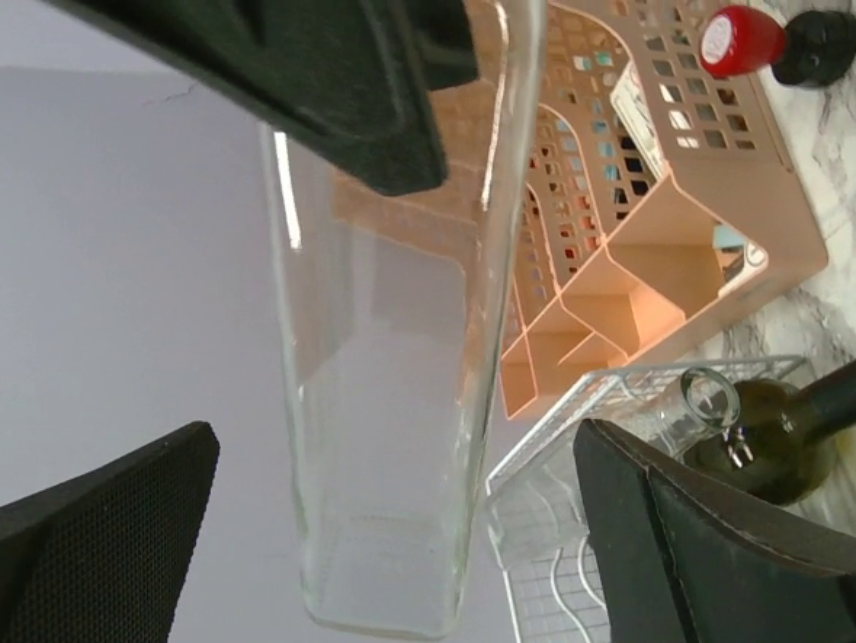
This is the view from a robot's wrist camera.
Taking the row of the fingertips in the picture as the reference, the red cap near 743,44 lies above it.
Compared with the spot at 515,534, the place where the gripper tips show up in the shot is higher.
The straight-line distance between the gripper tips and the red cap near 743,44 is 12 inches.
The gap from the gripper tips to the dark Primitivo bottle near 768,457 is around 11 inches.
